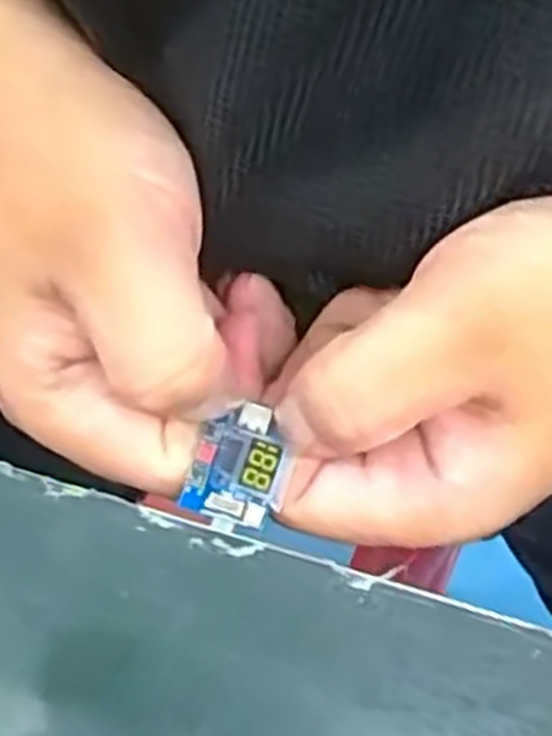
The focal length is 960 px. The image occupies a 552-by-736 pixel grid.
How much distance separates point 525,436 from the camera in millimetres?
211

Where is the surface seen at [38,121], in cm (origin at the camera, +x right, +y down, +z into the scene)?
(-5.6, -5.8, 23.0)

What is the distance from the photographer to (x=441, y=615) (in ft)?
0.706

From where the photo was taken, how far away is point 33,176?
8.89 inches

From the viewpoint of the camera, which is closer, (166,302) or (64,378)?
(166,302)

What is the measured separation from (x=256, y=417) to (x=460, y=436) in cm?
5.1

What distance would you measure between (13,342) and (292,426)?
7.1 centimetres

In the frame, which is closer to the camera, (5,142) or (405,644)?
(405,644)

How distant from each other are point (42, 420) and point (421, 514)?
0.308 feet

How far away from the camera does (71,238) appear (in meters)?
0.216

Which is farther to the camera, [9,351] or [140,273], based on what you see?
[9,351]

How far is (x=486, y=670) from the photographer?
0.211 m

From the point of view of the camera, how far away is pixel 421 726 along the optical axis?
206mm

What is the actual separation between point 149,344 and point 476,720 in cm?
10.9

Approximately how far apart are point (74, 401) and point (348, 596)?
8.1 centimetres

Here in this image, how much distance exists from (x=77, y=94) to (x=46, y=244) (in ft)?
0.123

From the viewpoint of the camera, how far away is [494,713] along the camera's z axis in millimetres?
208

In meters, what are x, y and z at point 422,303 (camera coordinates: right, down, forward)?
(0.031, -0.014, 0.207)

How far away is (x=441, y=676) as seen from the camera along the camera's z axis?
0.211 metres

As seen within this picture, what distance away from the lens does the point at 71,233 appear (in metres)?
0.216

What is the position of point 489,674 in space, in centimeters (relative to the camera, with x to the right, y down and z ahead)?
(4.8, 6.8, 21.1)
